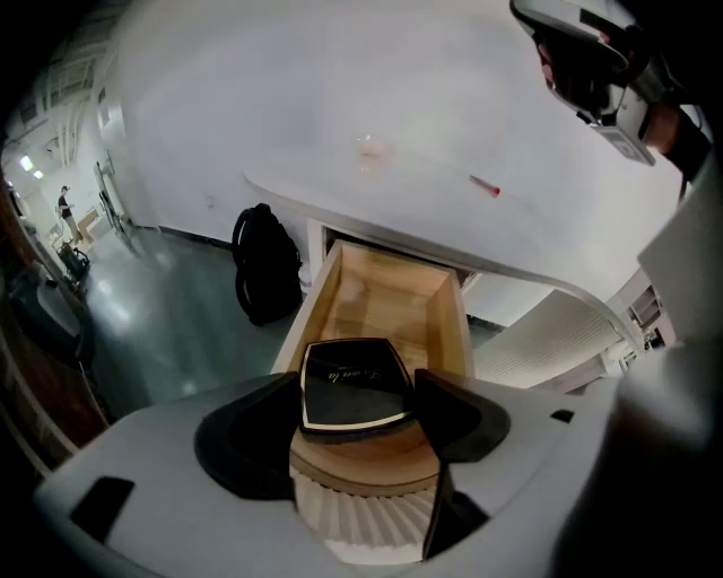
Query: How far away does the open wooden drawer at [384, 296] sit from the point where this was shot?
Options: 0.57 m | 0.35 m
Result: 0.35 m
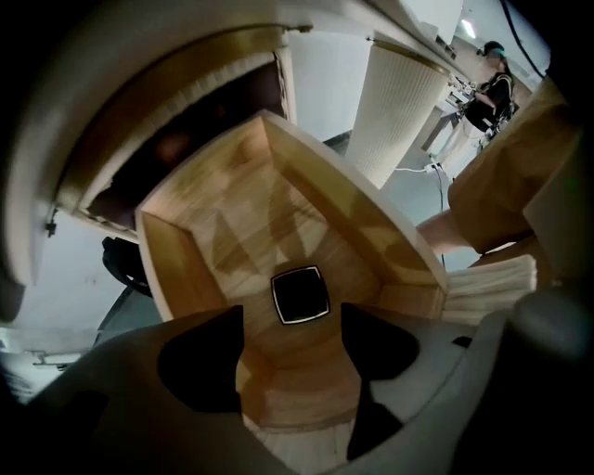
Query: How far away does the open wooden drawer at [175, 269] sit from the point where this was shot?
Options: 1.10 m | 0.28 m | 0.14 m | 0.56 m
Result: 0.14 m
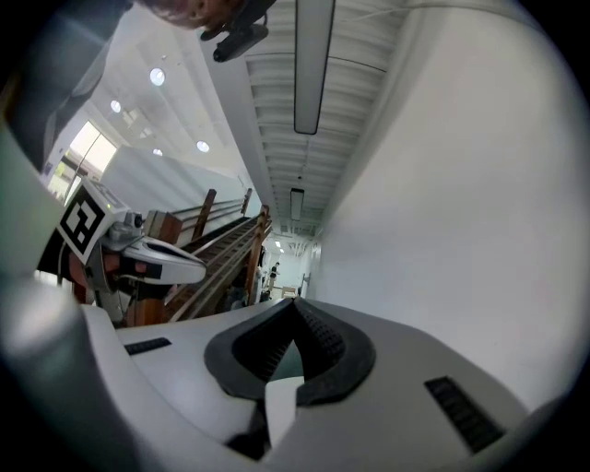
Query: How far away does the surface at [332, 180] sit from the point where this was shot?
Options: 1.36 m | 4.60 m | 3.07 m | 2.04 m
Result: 2.04 m
